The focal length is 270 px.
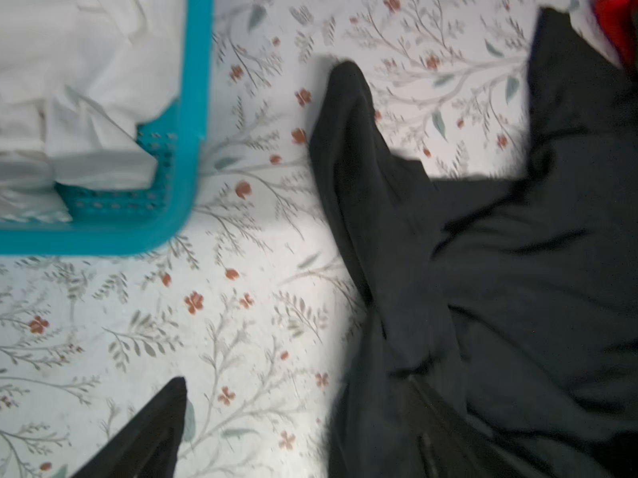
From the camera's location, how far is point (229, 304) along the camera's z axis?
0.761ft

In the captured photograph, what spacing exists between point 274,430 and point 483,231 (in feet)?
0.833

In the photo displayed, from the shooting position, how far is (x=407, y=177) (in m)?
0.262

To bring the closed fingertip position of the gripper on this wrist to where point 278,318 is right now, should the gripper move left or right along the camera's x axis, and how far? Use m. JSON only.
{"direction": "left", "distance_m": 0.027}

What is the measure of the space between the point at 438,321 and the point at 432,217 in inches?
3.33

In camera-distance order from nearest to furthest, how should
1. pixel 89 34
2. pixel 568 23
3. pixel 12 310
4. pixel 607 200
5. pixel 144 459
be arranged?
pixel 144 459 < pixel 12 310 < pixel 89 34 < pixel 607 200 < pixel 568 23

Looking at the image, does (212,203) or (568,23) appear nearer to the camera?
(212,203)

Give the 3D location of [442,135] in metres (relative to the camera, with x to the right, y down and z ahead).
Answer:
(0.126, -0.100, 0.291)

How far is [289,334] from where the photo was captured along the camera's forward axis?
9.34 inches

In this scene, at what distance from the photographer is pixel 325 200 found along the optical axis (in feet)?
0.809

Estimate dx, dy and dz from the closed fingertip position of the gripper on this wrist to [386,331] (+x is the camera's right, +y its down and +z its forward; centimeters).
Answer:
(6.2, 1.7, 12.2)

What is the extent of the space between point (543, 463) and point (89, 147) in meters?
0.469

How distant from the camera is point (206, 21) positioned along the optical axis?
15.3 centimetres

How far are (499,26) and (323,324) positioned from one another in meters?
0.363

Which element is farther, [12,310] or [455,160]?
[455,160]

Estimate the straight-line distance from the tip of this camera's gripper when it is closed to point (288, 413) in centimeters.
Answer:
16.3

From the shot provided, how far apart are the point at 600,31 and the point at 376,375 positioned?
0.451 m

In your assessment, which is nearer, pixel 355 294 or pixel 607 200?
pixel 355 294

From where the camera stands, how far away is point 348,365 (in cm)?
24.2

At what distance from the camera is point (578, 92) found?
0.311m

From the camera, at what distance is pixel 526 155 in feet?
1.005

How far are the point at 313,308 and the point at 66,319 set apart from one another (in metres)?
0.211

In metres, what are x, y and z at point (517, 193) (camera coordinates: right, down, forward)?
(0.197, -0.042, 0.289)

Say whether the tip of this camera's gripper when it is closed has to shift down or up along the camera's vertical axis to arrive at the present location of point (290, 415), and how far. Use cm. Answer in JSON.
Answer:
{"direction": "down", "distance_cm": 9.0}

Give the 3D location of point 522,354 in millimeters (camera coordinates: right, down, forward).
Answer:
(187, 100, 268)

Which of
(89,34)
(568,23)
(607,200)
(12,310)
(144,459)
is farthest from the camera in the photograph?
(568,23)

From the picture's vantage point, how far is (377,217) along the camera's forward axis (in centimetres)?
22.1
